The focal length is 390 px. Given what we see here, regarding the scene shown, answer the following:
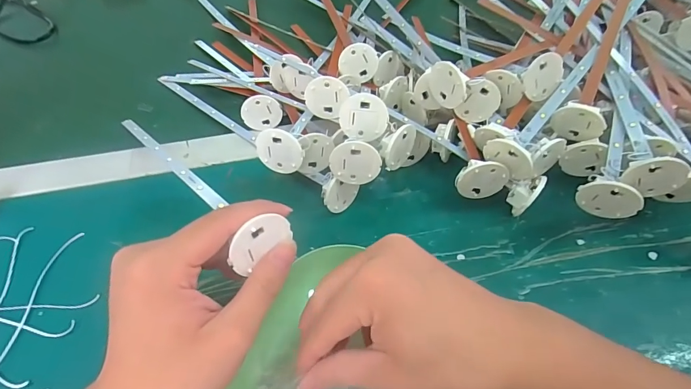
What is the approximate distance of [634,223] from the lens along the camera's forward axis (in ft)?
1.062

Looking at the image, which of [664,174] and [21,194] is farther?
[21,194]

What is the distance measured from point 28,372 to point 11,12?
562 mm

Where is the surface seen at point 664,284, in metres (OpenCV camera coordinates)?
(0.242, 0.068, 0.295)

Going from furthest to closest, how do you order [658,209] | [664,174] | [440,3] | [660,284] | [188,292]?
1. [440,3]
2. [658,209]
3. [660,284]
4. [664,174]
5. [188,292]

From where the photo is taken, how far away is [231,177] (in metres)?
0.355

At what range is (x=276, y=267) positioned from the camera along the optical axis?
0.214m

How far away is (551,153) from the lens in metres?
0.311

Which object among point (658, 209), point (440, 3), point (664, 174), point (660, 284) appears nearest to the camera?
point (664, 174)

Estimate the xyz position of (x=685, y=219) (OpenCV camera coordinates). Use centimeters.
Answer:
(28.5, 2.1, 32.5)

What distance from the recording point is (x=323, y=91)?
33.1cm

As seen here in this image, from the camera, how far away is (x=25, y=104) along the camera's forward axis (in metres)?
0.490

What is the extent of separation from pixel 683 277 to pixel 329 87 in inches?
12.41

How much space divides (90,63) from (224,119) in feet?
0.920

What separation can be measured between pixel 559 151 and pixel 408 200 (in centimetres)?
12.8

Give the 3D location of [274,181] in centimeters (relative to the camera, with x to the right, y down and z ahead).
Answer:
(-6.3, -1.1, 34.8)

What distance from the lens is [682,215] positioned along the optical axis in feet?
1.074

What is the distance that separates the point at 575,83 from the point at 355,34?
0.281 metres

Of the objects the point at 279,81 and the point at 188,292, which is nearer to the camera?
the point at 188,292

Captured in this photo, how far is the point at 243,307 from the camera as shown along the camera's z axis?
19.8 cm

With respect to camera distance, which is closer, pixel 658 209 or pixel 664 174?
pixel 664 174

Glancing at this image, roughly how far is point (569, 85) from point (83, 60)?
23.47 inches

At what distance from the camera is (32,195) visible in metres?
0.346
